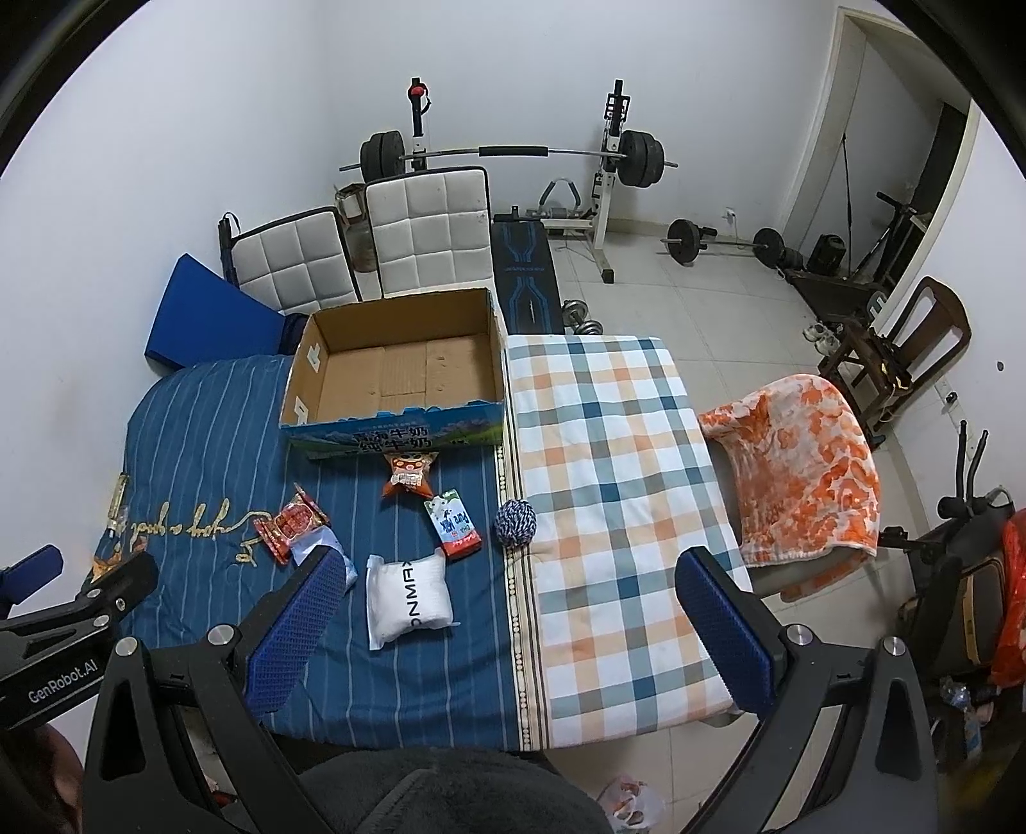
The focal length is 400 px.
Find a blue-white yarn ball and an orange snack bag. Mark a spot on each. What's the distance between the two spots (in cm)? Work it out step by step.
Blue-white yarn ball: at (515, 523), depth ≈ 50.5 cm
Orange snack bag: at (409, 475), depth ≈ 53.6 cm
Difference across the image ≈ 15.8 cm
Depth difference = 53.6 − 50.5 = 3.1 cm
Total distance = √(difference across the image² + depth difference²) = √(15.8² + 3.1²) = 16.1 cm
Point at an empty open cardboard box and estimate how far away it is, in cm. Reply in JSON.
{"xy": [398, 366], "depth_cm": 69.0}
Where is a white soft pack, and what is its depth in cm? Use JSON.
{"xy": [408, 600], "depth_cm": 45.4}
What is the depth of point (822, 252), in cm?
210.4
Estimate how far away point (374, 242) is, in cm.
111.9
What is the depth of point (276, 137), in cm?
97.7
